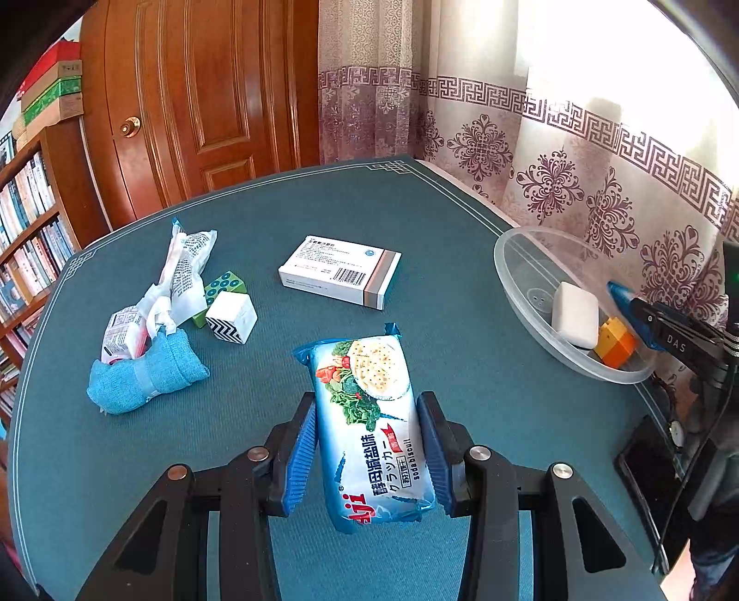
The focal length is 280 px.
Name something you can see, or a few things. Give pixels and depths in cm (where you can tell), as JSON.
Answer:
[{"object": "white medicine box", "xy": [339, 273], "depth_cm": 24.8}, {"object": "rolled blue towel", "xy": [148, 375], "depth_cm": 16.2}, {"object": "orange-yellow brick", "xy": [617, 345]}, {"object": "white zigzag cube", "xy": [230, 317], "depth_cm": 19.9}, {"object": "light-blue soda biscuit packet", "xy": [364, 444], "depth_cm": 10.0}, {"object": "teal tabletop", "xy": [462, 351], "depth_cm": 22.4}]

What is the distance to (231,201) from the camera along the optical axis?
39.2 cm

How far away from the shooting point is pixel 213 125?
25.46 inches

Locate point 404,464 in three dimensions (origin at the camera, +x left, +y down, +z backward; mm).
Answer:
(-12, 52, -96)

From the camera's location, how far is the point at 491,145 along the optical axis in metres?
0.45

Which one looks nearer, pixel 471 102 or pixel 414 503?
pixel 414 503

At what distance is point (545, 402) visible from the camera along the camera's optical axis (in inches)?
7.55

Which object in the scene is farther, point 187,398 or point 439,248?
point 439,248

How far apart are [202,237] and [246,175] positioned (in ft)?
2.48

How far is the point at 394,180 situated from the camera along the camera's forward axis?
0.44 metres

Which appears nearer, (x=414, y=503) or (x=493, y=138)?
(x=414, y=503)

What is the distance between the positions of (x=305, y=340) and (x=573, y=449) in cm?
23.4

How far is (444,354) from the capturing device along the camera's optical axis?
0.22m

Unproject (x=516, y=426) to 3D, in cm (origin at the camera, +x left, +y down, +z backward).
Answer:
(-10.7, 7.5, -18.1)

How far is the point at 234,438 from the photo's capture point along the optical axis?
6.68 inches

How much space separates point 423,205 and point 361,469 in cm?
37.7

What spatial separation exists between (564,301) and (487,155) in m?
0.41

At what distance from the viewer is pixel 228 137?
2.302 ft
